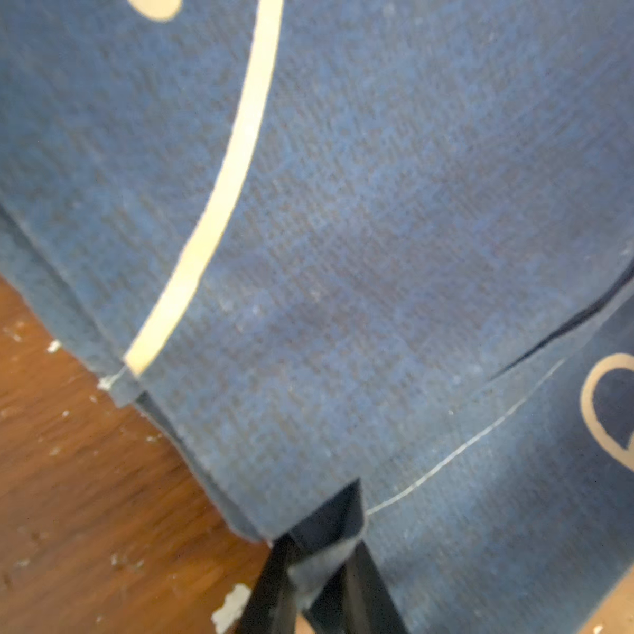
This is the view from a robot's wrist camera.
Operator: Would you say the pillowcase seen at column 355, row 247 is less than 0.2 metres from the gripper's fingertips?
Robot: yes
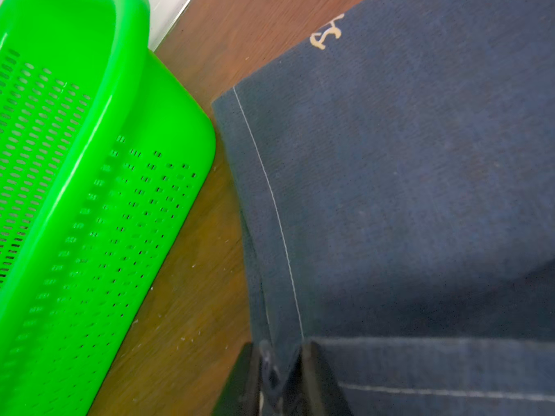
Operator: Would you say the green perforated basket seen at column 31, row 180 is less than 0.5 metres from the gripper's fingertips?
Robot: yes
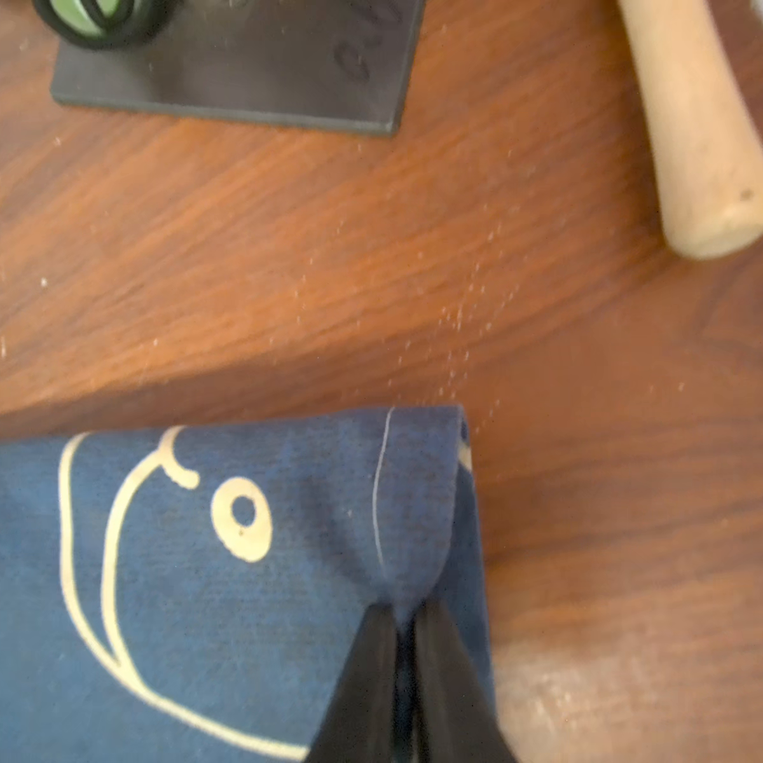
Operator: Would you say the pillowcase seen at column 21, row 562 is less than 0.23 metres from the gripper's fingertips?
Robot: yes
